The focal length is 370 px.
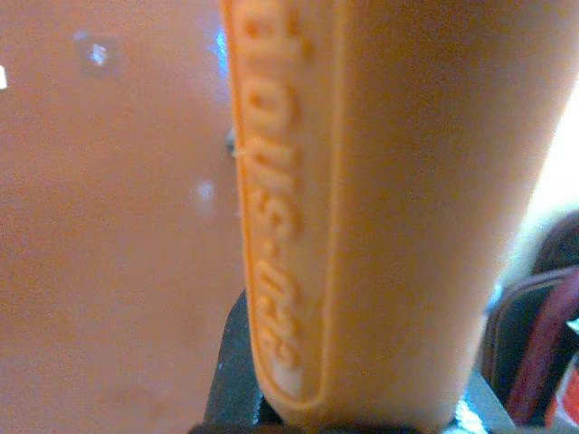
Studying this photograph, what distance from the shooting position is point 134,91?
1.495ft

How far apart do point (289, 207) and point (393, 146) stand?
0.017 metres

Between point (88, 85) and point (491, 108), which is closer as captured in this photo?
point (491, 108)

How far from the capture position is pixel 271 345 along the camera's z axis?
65mm

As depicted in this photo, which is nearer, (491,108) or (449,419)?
(491,108)

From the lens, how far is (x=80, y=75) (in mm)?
433

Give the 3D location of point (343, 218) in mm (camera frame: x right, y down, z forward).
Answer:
(7, 0, 49)

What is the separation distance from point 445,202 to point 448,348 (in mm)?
25

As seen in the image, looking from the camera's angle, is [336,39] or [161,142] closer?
[336,39]

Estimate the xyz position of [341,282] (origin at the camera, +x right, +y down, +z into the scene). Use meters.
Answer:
(0.007, 0.010, 0.053)

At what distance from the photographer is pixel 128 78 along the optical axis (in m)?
0.449

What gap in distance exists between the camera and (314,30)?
41 millimetres

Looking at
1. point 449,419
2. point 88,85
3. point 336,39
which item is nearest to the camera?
point 336,39

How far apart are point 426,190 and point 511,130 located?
0.038 ft

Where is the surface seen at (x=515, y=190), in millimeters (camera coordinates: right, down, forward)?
(29, -3, 48)

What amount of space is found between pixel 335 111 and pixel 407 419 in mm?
51

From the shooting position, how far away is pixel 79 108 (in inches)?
17.52

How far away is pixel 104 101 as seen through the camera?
450 millimetres

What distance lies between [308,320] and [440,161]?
31 millimetres

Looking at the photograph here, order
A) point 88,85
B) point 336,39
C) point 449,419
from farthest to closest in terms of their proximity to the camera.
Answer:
point 88,85 → point 449,419 → point 336,39

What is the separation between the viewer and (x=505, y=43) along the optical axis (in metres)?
0.038

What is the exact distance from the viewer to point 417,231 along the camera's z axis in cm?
4.8

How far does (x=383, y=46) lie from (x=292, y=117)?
0.045ft
